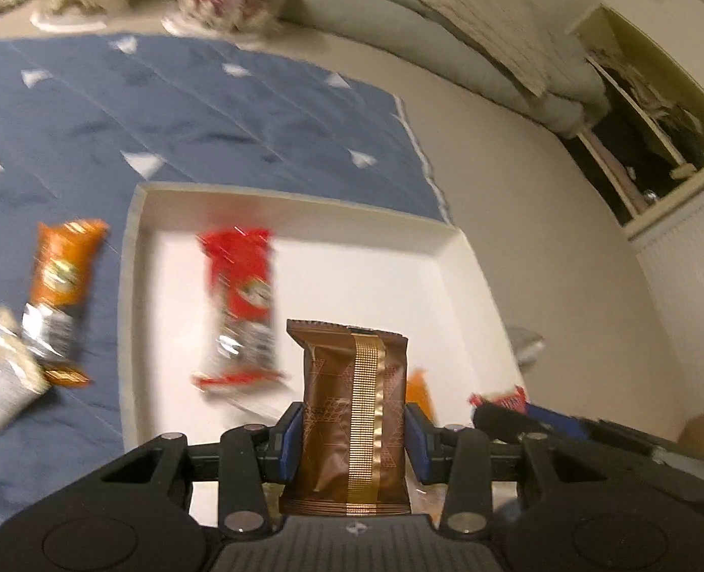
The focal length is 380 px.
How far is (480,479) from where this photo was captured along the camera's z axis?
0.231ft

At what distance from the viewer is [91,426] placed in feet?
0.606

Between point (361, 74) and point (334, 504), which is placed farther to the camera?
point (361, 74)

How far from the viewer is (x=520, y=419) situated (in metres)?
0.161

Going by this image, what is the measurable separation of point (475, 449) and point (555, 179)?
108.4 centimetres

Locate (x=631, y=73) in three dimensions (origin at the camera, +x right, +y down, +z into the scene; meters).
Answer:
(1.176, -0.954, 1.084)

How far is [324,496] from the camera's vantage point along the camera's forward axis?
112 mm

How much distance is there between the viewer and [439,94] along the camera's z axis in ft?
2.676

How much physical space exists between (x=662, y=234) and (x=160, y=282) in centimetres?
137.8

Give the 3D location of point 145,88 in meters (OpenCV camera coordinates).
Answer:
(-0.236, -0.236, 0.346)

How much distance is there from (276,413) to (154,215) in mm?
177

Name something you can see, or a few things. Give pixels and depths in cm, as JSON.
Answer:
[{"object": "white tray", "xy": [306, 203], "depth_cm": 31.1}, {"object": "blue triangle-patterned quilt", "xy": [205, 102], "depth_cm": 38.0}, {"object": "orange snack bar", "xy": [61, 284], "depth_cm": 19.6}, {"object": "long red snack bar", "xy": [243, 304], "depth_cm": 24.9}]

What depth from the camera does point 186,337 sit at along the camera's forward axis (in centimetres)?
24.8

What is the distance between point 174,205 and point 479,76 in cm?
99.9

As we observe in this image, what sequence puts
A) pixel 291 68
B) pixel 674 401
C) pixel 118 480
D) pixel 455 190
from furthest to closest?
pixel 674 401, pixel 455 190, pixel 291 68, pixel 118 480

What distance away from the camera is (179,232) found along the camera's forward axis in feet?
0.933

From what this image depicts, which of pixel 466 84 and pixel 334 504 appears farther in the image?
pixel 466 84

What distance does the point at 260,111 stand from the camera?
418 millimetres
